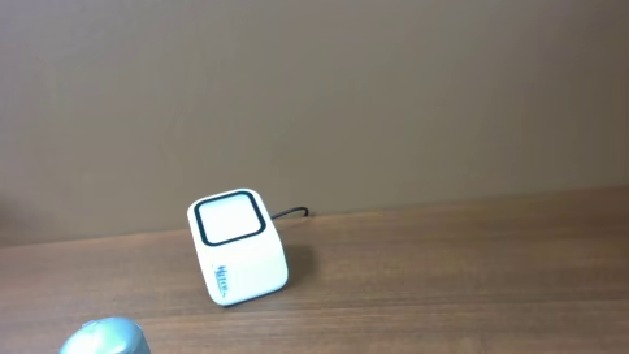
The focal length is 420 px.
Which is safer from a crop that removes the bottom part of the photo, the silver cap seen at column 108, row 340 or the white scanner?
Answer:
The white scanner
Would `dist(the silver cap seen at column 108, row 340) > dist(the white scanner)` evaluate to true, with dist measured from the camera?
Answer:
No
